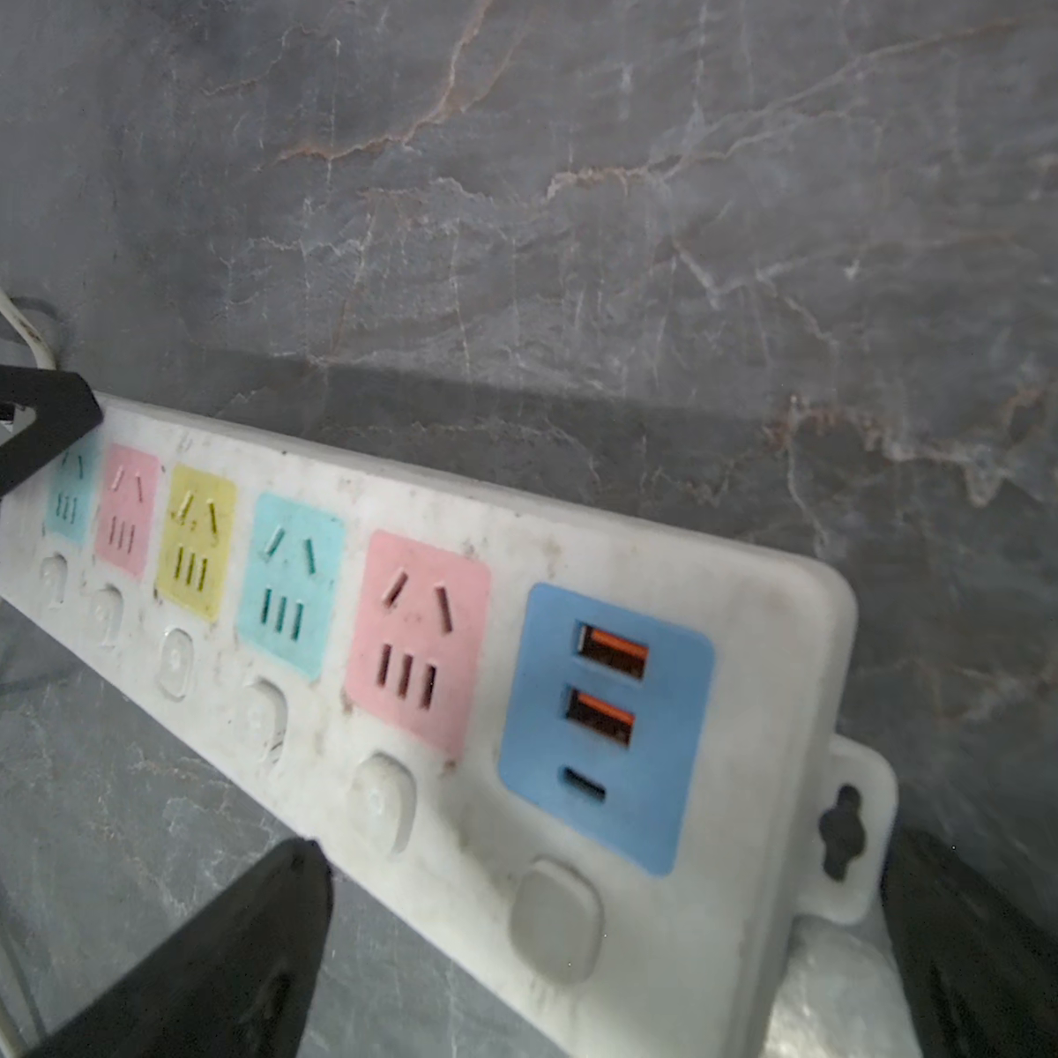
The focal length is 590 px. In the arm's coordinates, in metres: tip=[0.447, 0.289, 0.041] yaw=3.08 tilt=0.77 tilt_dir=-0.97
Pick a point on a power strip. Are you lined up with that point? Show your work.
Power strip: at (517, 692)
Where the gripper would land if lowered straight down: (666, 808)
Gap right in the picture: about -0.010 m
Gap up in the picture: about 0.025 m
Picture right, in the arm's axes = (cos(yaw), sin(yaw)) = (cos(3.08), sin(3.08)) = (-0.998, 0.062)
Picture up, in the arm's axes = (-sin(yaw), cos(yaw)) = (-0.062, -0.998)
Move = gap right * picture right + gap up * picture up = -0.010 * (-0.998, 0.062) + 0.025 * (-0.062, -0.998) = (0.008, -0.026) m
Target = tip + move = (0.447, 0.289) + (0.008, -0.026) = (0.455, 0.263) m
Length of the move = sqrt(0.008^2 + (-0.026)^2) = 0.027 m
Lined up (within 0.02 m)? 0.027 >= 0.02, so no
